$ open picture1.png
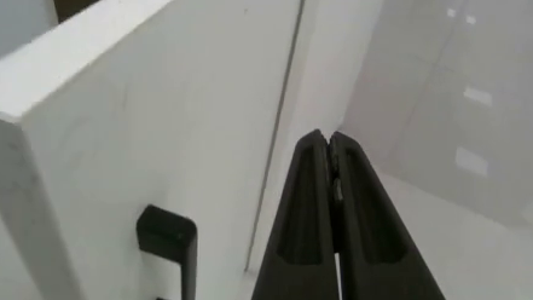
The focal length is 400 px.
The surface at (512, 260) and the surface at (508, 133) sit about 13.6 inches from each other.
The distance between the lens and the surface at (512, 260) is 39.6 inches.
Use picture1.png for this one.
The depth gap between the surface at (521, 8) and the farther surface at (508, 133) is 6.9 inches.
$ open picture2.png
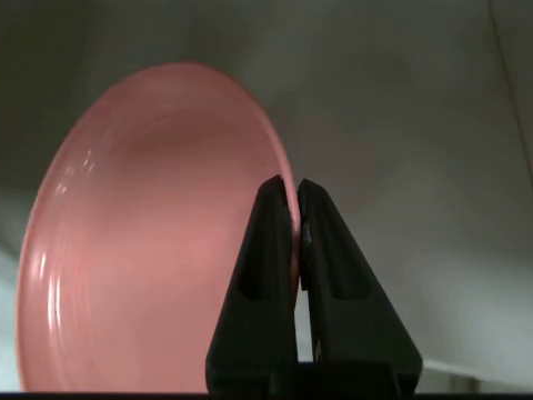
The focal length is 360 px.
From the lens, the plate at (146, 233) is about 6.7 inches away.
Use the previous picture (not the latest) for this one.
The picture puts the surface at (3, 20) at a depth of 28.6 inches.
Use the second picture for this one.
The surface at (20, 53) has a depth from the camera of 19.6 inches.
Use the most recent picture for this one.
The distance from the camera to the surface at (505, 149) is 11.6 inches.
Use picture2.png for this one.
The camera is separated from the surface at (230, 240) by 5.8 inches.
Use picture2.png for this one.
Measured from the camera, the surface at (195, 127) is 6.1 inches away.
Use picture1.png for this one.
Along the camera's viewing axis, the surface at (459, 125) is 42.3 inches out.
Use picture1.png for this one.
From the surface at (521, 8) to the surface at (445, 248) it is 24.5 inches.
